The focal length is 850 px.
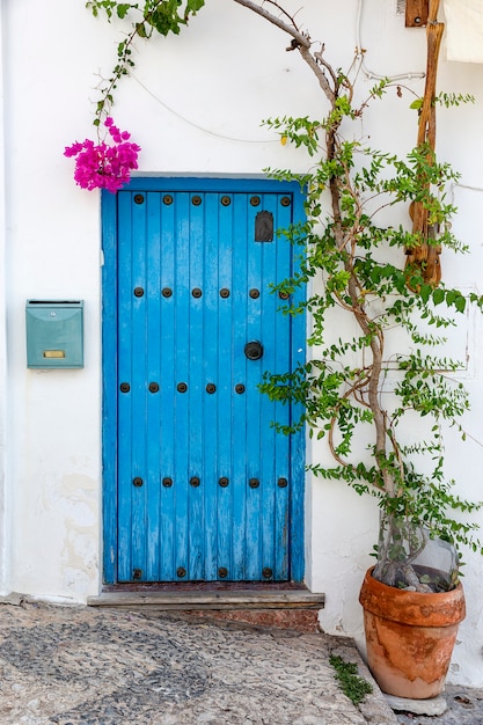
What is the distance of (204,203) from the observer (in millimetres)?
4125

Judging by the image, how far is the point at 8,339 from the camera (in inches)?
157

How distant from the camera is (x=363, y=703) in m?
3.44

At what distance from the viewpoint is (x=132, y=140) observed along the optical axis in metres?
3.92

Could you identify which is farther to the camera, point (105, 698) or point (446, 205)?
point (446, 205)

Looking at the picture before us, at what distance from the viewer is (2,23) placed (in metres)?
3.85

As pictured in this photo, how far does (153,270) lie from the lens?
4.13 m

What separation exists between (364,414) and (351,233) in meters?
0.81

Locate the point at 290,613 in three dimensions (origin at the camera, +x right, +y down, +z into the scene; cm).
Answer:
(24, 121, 409)

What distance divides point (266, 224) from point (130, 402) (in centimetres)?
110

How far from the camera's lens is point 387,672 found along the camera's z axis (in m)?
3.74

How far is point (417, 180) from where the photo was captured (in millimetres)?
3674

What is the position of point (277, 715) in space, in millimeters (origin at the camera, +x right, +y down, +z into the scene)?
(137, 1350, 3238)

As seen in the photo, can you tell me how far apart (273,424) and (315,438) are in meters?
0.22

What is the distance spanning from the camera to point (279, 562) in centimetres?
426

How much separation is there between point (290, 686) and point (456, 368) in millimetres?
1638

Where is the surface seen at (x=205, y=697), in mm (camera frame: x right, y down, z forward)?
(-141, 1313, 3312)

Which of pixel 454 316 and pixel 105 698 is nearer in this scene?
pixel 105 698

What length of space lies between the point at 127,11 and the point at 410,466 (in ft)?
8.19

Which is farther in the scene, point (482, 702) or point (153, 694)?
point (482, 702)

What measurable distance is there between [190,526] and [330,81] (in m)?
2.25
